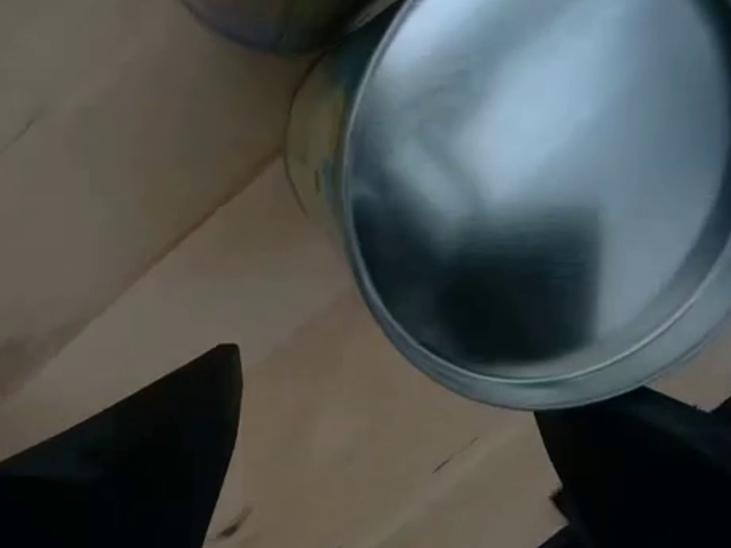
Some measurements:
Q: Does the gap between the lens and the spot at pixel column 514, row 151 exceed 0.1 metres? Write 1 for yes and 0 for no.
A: 0
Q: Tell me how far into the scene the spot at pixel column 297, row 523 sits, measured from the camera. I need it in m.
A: 0.188 metres
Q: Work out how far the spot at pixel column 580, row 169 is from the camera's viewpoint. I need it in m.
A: 0.074 metres
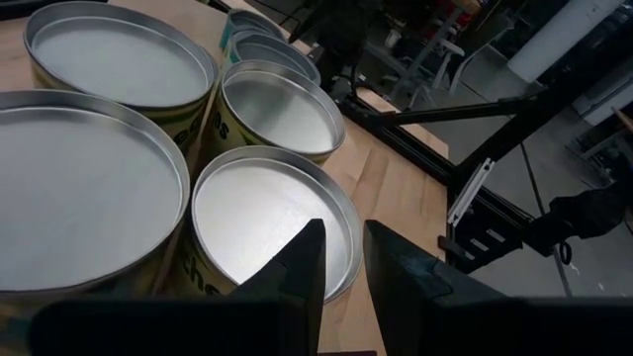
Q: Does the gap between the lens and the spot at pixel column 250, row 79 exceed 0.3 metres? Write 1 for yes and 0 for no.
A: 0
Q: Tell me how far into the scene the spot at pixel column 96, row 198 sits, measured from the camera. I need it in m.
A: 0.096 metres
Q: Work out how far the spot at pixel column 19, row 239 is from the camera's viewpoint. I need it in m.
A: 0.081 metres
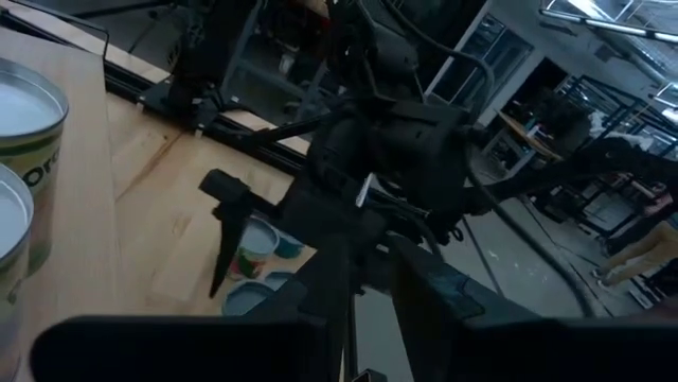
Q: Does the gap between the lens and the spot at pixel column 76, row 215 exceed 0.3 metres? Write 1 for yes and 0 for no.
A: 0
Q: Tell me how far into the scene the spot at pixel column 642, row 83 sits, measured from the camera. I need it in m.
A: 4.423 metres
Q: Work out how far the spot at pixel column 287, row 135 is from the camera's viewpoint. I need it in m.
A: 0.658 metres
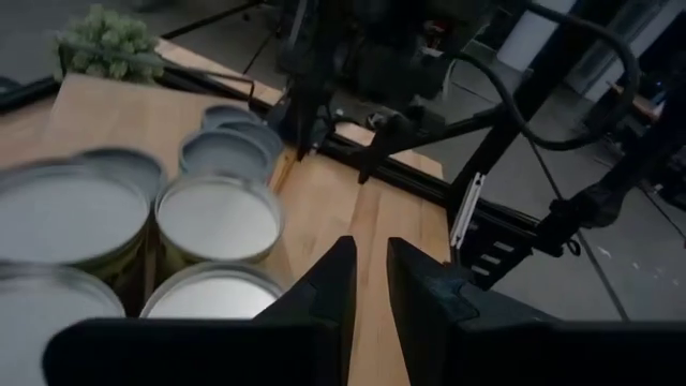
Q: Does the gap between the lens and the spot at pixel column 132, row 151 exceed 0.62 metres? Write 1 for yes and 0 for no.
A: 0
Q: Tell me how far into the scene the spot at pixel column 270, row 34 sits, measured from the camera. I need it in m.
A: 3.603 metres
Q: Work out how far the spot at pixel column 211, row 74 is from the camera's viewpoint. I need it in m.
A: 0.764 metres
